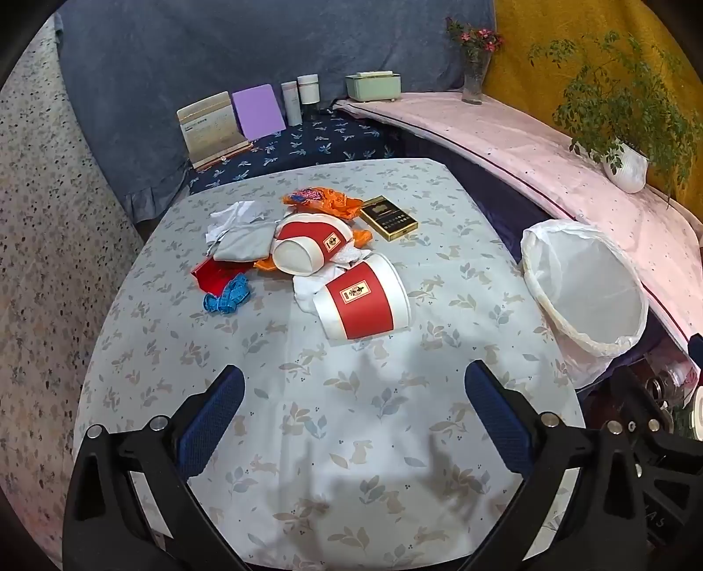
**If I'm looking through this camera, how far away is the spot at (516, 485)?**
16.0 cm

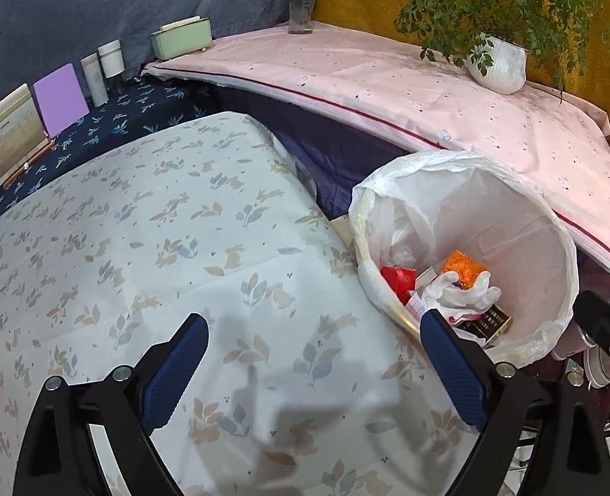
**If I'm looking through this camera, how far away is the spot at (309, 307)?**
20.7 cm

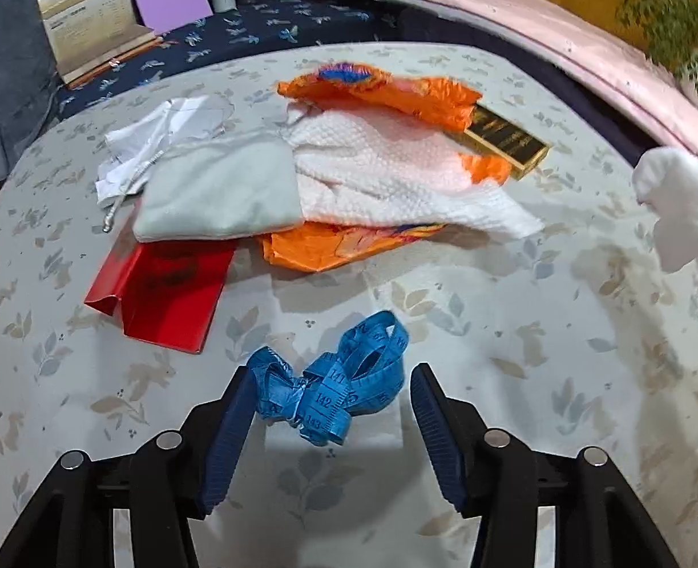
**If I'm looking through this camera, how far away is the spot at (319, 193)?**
17.1 cm

